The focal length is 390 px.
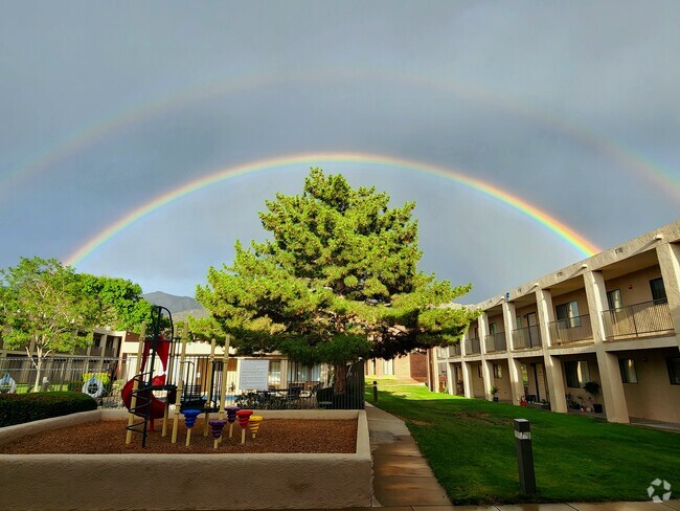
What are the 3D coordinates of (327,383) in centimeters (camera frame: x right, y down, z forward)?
(-57, 612, 1864)

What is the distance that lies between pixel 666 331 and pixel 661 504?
1065cm

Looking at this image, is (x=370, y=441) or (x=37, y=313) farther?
(x=37, y=313)

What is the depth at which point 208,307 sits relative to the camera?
566 inches

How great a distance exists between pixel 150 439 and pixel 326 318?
25.9 feet

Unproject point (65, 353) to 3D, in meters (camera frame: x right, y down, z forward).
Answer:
(-28.92, 10.30, 41.09)

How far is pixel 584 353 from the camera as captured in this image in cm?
1873

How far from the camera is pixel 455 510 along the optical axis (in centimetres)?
532

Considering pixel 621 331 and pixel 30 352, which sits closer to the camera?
pixel 621 331

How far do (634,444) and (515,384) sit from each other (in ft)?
43.1

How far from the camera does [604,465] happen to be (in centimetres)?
803

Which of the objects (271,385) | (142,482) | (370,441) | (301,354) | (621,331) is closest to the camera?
(142,482)

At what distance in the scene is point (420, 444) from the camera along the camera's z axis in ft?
31.7

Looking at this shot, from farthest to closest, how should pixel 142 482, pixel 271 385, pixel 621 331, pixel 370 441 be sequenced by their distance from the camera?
pixel 271 385
pixel 621 331
pixel 370 441
pixel 142 482

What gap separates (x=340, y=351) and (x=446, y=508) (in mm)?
7802

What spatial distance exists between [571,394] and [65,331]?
38.1 metres

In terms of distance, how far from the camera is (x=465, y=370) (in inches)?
1228

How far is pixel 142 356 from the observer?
27.8 ft

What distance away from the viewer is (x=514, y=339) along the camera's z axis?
23797 mm

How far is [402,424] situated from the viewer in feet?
41.4

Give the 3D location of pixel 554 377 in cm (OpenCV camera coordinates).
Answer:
(1085, 615, 1970)

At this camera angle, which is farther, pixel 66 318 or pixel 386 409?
pixel 66 318

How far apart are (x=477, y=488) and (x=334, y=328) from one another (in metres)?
9.20
